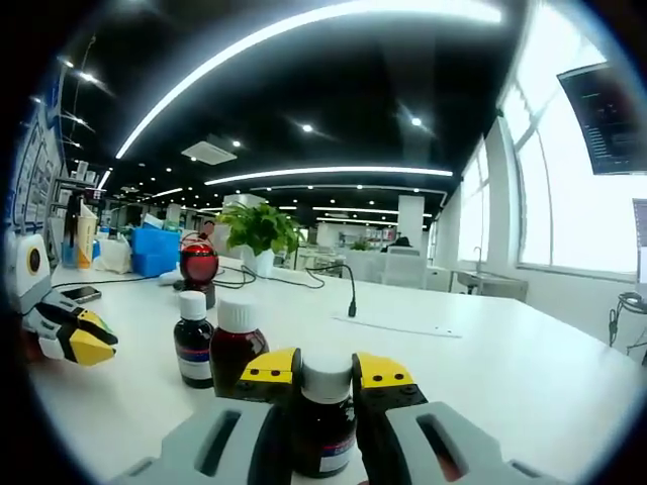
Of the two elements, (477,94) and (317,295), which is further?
(477,94)

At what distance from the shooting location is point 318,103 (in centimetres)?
244.6

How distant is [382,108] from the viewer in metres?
2.443

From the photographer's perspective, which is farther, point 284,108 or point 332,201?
point 332,201

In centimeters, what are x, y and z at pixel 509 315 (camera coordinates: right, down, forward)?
(55.4, 21.1, 48.3)

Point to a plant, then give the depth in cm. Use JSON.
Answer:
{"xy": [258, 230], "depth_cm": 81.3}

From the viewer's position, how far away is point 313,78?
197.7 cm

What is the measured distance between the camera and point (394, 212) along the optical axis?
5.206 meters

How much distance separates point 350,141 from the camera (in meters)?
3.331

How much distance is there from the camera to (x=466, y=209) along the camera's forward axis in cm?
329.8

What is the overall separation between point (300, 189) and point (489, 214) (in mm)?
4338

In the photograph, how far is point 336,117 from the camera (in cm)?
274.0

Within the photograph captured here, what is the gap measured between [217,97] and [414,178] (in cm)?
413.7

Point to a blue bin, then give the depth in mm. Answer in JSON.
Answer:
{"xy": [154, 251], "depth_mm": 483}

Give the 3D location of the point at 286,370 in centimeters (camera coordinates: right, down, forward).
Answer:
(-2.1, 5.3, 8.1)

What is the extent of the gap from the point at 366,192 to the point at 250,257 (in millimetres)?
4867

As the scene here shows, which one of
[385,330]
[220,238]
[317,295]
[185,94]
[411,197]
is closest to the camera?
[385,330]

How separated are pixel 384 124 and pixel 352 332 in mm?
3238

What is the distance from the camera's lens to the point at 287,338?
328 mm
